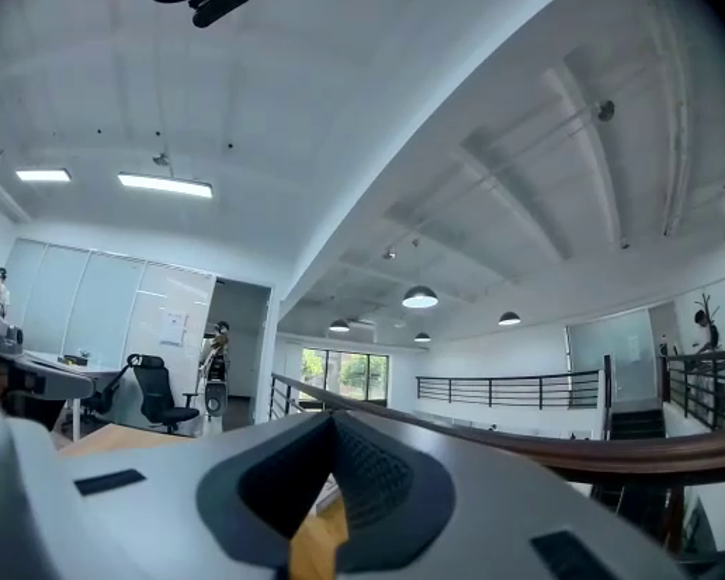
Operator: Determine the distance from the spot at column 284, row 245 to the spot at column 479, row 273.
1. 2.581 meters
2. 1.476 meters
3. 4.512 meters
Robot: 3
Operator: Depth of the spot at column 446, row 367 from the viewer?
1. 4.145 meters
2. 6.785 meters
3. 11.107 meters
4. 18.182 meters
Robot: 2
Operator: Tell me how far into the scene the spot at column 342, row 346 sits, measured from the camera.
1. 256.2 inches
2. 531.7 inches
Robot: 1
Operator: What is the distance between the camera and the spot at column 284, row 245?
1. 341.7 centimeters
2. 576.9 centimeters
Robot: 1
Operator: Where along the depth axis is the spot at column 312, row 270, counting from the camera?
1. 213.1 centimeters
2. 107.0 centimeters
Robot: 1
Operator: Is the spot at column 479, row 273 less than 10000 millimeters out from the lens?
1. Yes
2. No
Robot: 1
